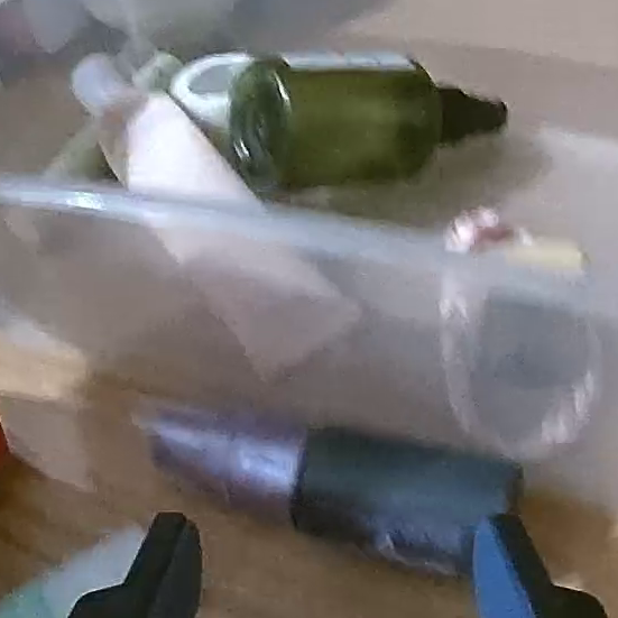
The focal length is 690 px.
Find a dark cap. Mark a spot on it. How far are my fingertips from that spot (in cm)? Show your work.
Where the fingertips would meet: at (338, 551), depth: about 12.9 cm
Dark cap: at (332, 476), depth: about 13.9 cm
Forward = object depth - fingertip depth = 13.9 - 12.9 = 1.0 cm
Right of the fingertips: about -0.1 cm
Down from the fingertips: about -1.3 cm
Distance = sqrt(forward^2 + right^2 + down^2) = sqrt(1.0^2 + (-0.1)^2 + (-1.3)^2) = 1.6 cm
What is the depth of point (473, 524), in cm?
13.1
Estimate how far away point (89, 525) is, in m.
0.165
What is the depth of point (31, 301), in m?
0.169
